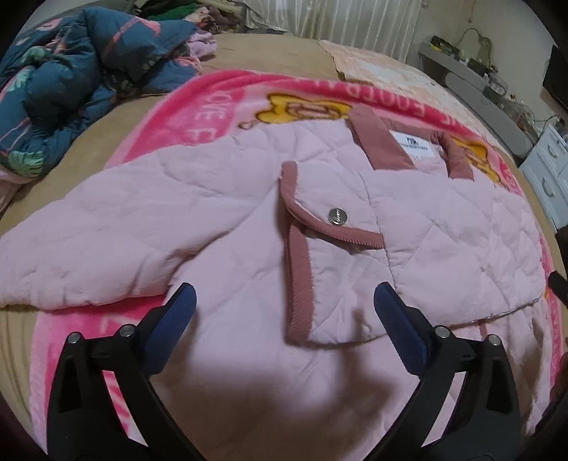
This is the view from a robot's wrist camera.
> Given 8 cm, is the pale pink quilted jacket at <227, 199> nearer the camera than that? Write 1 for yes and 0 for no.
0
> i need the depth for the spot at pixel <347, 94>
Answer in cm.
37.0 cm
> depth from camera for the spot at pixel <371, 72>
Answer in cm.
61.4 cm
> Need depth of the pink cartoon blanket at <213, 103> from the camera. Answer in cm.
33.4 cm
